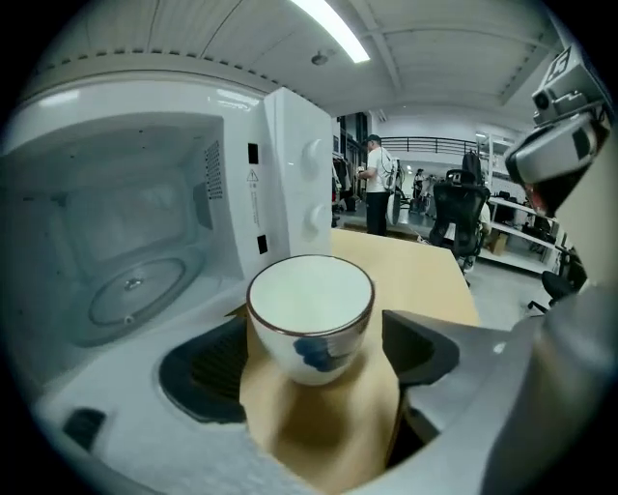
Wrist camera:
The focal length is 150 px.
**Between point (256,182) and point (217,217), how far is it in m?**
0.065 m

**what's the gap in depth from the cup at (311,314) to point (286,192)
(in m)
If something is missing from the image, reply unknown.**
0.066 m

